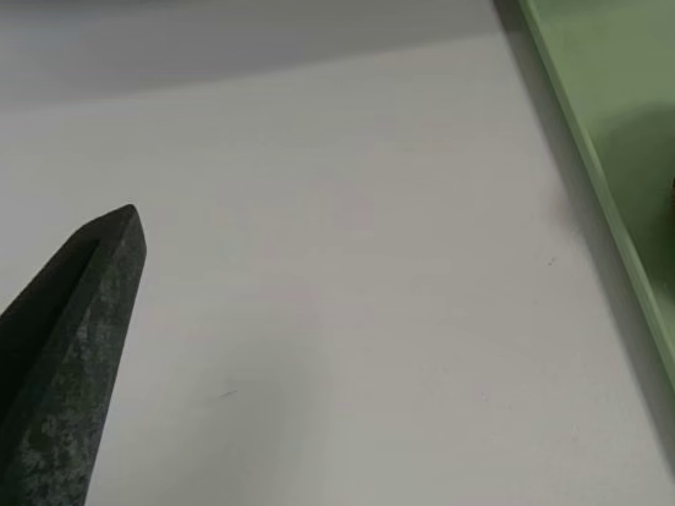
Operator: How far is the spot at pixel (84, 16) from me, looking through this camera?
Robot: about 13.0 in
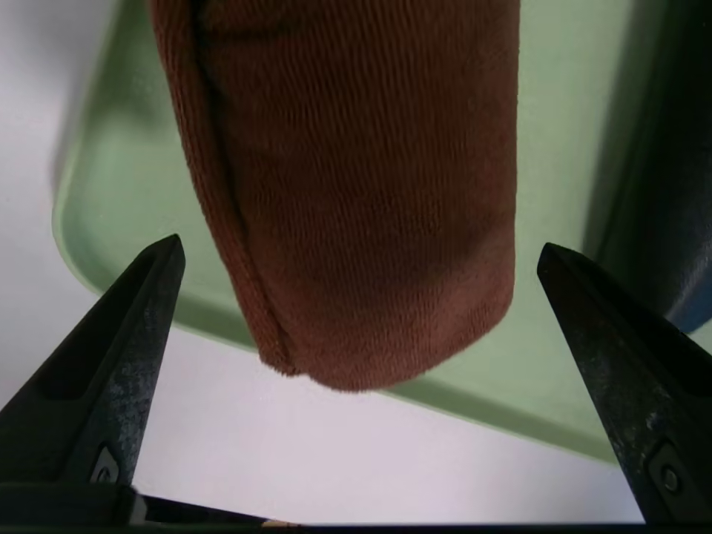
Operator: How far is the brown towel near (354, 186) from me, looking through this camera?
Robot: about 3.8 in
